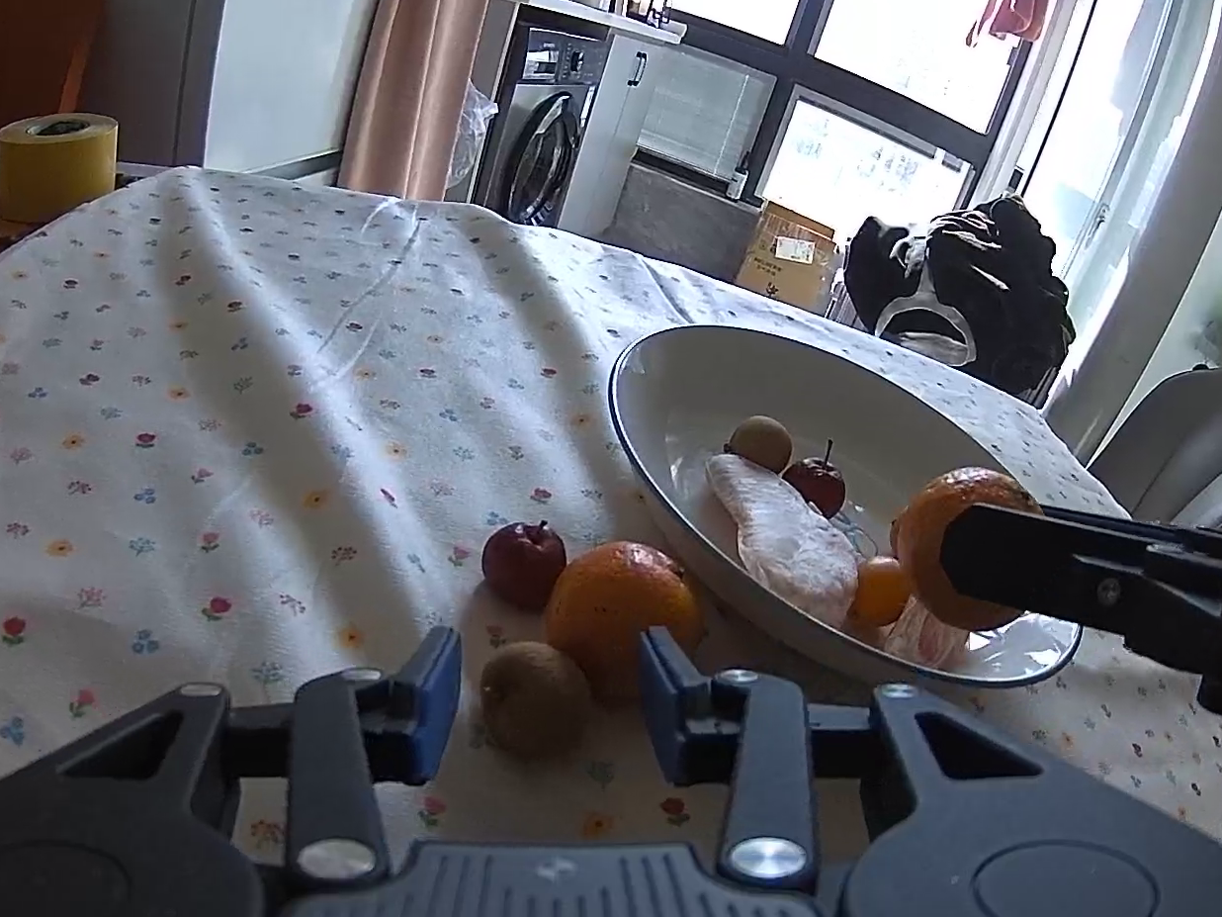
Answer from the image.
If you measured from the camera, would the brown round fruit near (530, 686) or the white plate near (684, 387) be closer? brown round fruit
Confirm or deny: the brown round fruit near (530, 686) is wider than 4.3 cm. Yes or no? No.
